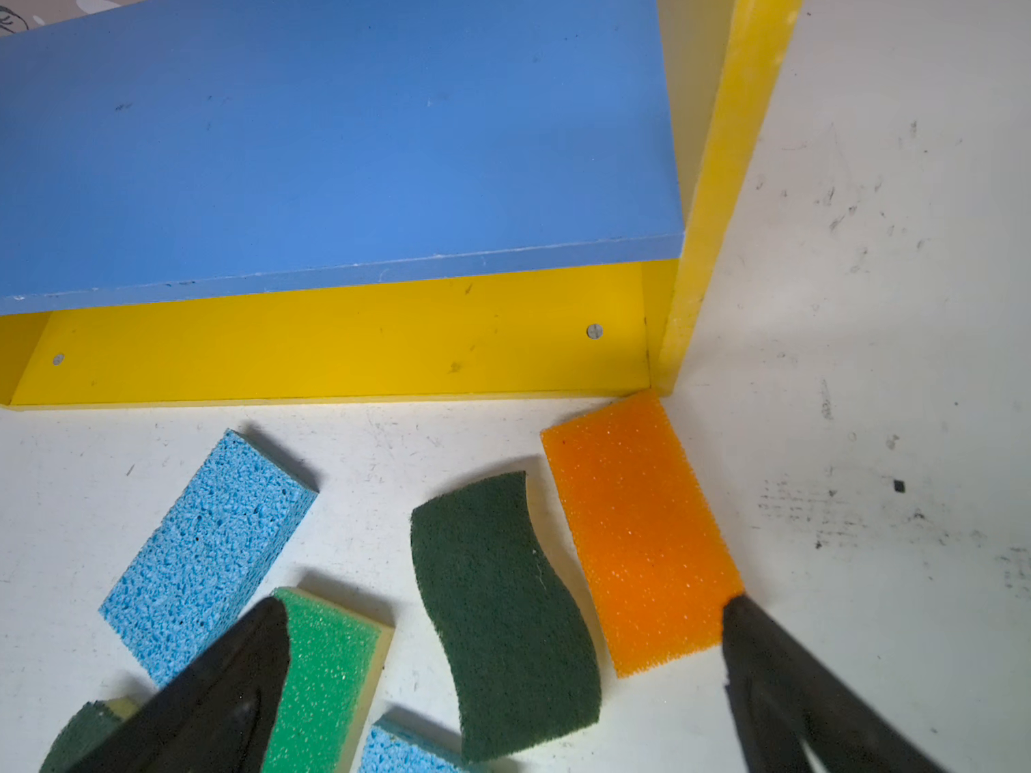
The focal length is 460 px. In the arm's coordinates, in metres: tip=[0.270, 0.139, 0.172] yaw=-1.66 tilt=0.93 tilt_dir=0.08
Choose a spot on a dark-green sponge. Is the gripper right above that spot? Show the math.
Dark-green sponge: at (514, 634)
Spot straight below the gripper: (564, 602)
Gap right in the image ≈ -0.024 m
Gap up in the image ≈ -0.013 m
Image right, in the arm's axes = (cos(yaw), sin(yaw)) = (cos(-1.66), sin(-1.66)) = (-0.089, -0.996)
Image up, in the arm's axes = (-sin(yaw), cos(yaw)) = (0.996, -0.089)
Move = gap right × image right + gap up × image up = -0.024 × (-0.089, -0.996) + (-0.013) × (0.996, -0.089) = (-0.011, 0.025) m
Target = tip + move = (0.270, 0.139) + (-0.011, 0.025) = (0.259, 0.164) m
Distance to move = √((-0.011)² + 0.025²) = 0.027 m
Lined up (within 0.02 m)? 0.027 ≥ 0.02, so no
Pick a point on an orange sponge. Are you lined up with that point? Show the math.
Orange sponge: at (655, 558)
Spot straight below the gripper: (564, 602)
Gap right in the image ≈ 0.045 m
Gap up in the image ≈ 0.018 m
Image right, in the arm's axes = (cos(yaw), sin(yaw)) = (cos(-1.66), sin(-1.66)) = (-0.089, -0.996)
Image up, in the arm's axes = (-sin(yaw), cos(yaw)) = (0.996, -0.089)
Move = gap right × image right + gap up × image up = 0.045 × (-0.089, -0.996) + 0.018 × (0.996, -0.089) = (0.014, -0.046) m
Target = tip + move = (0.270, 0.139) + (0.014, -0.046) = (0.284, 0.093) m
Distance to move = √(0.014² + (-0.046)²) = 0.048 m
Lined up (within 0.02 m)? 0.048 ≥ 0.02, so no
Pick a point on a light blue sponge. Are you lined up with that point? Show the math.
Light blue sponge: at (186, 586)
Spot straight below the gripper: (564, 602)
Gap right in the image ≈ -0.222 m
Gap up in the image ≈ 0.007 m
Image right, in the arm's axes = (cos(yaw), sin(yaw)) = (cos(-1.66), sin(-1.66)) = (-0.089, -0.996)
Image up, in the arm's axes = (-sin(yaw), cos(yaw)) = (0.996, -0.089)
Move = gap right × image right + gap up × image up = -0.222 × (-0.089, -0.996) + 0.007 × (0.996, -0.089) = (0.027, 0.220) m
Target = tip + move = (0.270, 0.139) + (0.027, 0.220) = (0.297, 0.359) m
Distance to move = √(0.027² + 0.220²) = 0.222 m
Lined up (within 0.02 m)? 0.222 ≥ 0.02, so no
